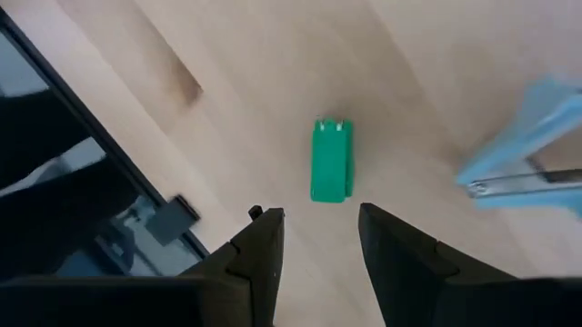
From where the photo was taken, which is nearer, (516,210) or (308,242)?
(516,210)

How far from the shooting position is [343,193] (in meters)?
0.131

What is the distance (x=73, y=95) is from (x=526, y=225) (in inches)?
11.29

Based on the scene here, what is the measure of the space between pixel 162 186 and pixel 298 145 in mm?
119

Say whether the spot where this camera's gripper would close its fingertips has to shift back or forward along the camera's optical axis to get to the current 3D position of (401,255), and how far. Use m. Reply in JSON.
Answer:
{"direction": "back", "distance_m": 0.037}

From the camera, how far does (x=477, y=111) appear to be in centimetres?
11.9

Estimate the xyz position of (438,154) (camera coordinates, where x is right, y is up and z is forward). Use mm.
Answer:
(67, 5, 133)

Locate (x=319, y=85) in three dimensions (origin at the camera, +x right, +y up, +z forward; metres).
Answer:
(0.013, 0.038, 0.140)

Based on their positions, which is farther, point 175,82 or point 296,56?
point 175,82

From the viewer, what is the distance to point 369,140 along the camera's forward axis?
14.2 centimetres

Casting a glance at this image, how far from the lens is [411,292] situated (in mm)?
68

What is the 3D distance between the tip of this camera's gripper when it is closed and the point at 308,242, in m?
0.082

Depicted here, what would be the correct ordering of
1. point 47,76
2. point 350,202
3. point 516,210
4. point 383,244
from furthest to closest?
point 47,76 > point 350,202 > point 516,210 > point 383,244

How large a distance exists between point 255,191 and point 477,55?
0.133 metres

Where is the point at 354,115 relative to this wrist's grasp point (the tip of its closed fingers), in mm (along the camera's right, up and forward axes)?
(19, 42, 31)

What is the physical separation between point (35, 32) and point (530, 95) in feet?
0.935

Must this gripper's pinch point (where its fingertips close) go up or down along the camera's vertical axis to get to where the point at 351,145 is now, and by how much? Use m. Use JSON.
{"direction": "up", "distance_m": 0.028}

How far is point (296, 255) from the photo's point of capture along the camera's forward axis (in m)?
0.195

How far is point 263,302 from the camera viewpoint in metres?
0.069

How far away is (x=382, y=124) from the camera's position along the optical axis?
0.449 ft

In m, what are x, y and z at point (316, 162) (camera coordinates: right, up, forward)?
(0.011, 0.001, 0.132)

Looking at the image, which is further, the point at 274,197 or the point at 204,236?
the point at 204,236

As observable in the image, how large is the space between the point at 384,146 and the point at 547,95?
0.062m

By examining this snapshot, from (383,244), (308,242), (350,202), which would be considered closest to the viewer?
(383,244)

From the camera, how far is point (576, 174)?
103 millimetres

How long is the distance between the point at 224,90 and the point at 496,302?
150 mm

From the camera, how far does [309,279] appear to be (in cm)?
20.0
